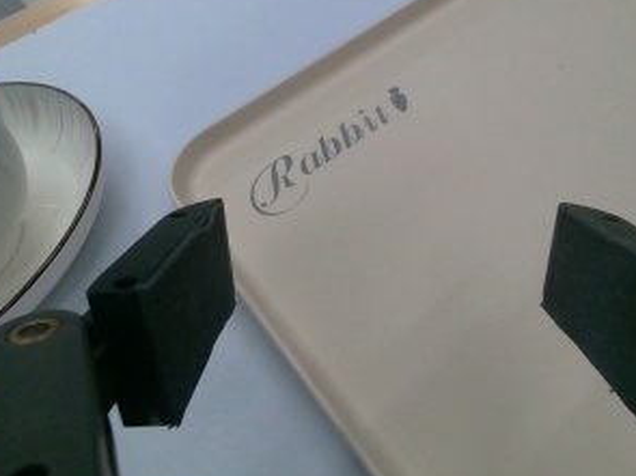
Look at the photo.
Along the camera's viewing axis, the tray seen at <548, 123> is 0.213 m out.
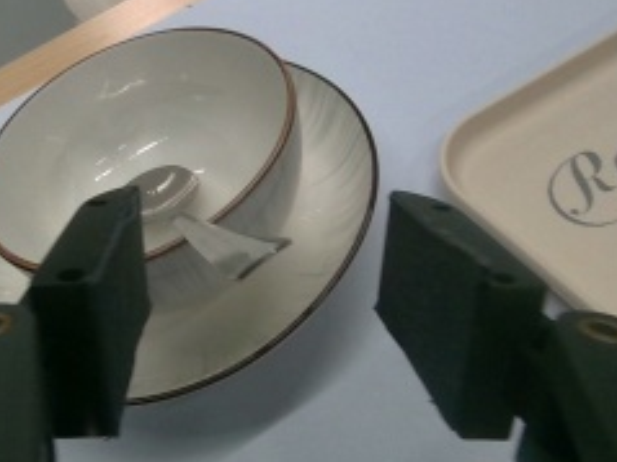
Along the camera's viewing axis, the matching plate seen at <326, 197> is 0.231 m out.
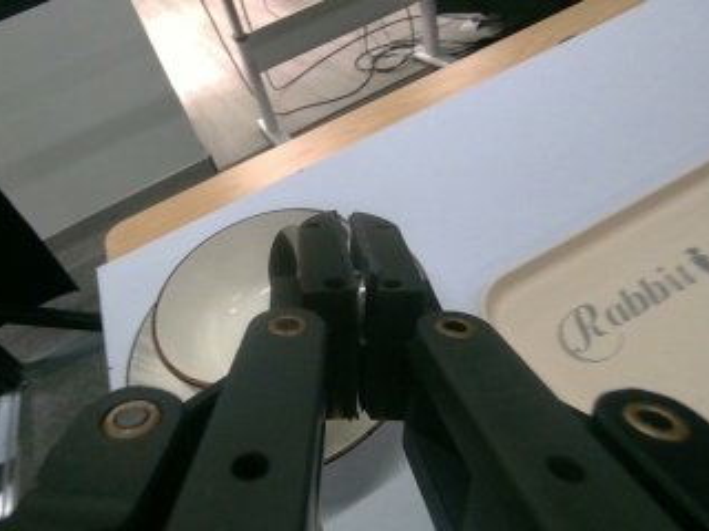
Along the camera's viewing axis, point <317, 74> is 2.319 m out.
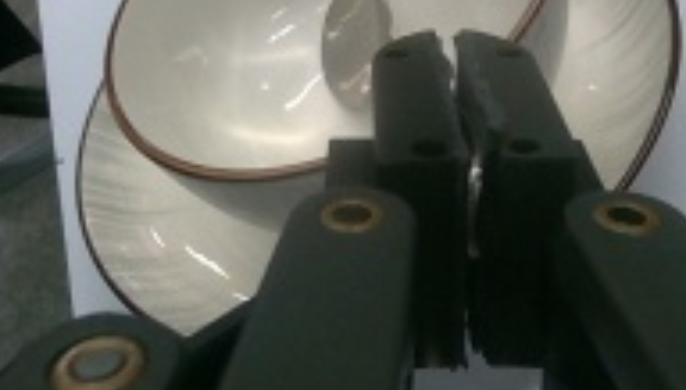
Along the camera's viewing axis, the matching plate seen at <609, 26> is 0.212 m out.
